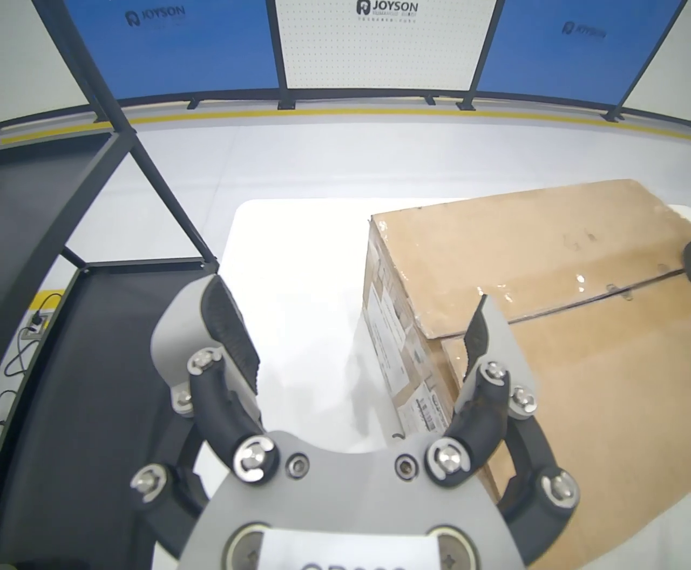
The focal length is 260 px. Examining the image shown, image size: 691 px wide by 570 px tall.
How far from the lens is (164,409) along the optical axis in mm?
492

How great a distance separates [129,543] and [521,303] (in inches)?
26.13

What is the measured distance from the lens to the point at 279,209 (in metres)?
0.45

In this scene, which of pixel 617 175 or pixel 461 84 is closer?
pixel 617 175

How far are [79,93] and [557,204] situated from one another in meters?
2.95

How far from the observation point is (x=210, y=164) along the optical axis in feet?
5.14

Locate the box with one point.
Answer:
(567, 281)

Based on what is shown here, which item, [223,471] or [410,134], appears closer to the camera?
[223,471]

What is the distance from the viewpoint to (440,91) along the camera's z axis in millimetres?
2000

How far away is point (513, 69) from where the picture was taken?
1864 millimetres

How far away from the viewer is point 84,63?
309 millimetres

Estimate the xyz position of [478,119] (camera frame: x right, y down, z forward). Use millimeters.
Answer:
(998, -1303, 1961)

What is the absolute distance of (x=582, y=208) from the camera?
0.753ft

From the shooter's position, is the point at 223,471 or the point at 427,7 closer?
the point at 223,471

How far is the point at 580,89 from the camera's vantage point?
6.443 ft

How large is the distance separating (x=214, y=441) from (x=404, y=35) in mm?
2433

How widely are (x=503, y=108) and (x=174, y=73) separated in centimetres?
258.9

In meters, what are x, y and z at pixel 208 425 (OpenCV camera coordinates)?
(-0.039, 0.038, 0.069)
